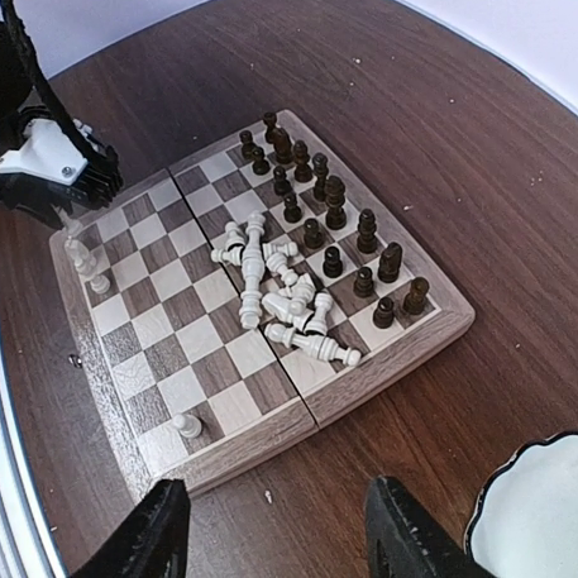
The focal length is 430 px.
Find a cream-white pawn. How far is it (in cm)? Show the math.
Position in the image: (319, 347)
Opposite edges: (266, 332), (361, 359)
Span in the image = √((361 − 266)² + (359 − 332)²) = 99 px
Actual span ≈ 6.8 cm
Distance = focal length × actual span ÷ span in the image = 430 × 6.8 ÷ 99 = 29.5 cm
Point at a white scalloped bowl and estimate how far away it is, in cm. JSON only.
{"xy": [558, 511], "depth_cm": 22.2}
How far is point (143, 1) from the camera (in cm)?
64.7
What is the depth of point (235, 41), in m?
0.579
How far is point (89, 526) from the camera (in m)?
0.277
